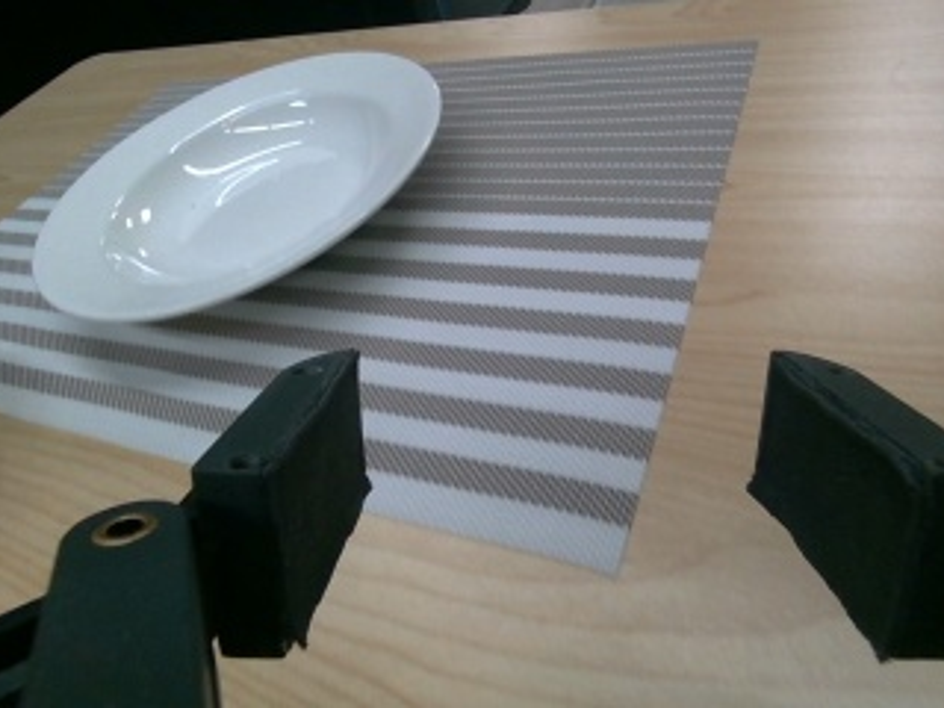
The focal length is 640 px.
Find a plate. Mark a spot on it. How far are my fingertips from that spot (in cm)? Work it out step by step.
Where the fingertips would meet: at (559, 391), depth ~ 11.2 cm
Plate: at (255, 172), depth ~ 36.0 cm
Forward = object depth - fingertip depth = 36.0 - 11.2 = 24.8 cm
Right of the fingertips ~ -15.2 cm
Down from the fingertips ~ -10.8 cm
Straight-line distance = sqrt(forward**2 + right**2 + down**2) = sqrt(24.8**2 + (-15.2)**2 + (-10.8)**2) = 31.0 cm
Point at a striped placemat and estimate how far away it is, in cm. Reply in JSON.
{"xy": [502, 290], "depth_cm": 26.3}
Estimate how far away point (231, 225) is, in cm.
33.7
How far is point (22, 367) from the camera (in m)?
0.312
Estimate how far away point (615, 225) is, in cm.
27.2
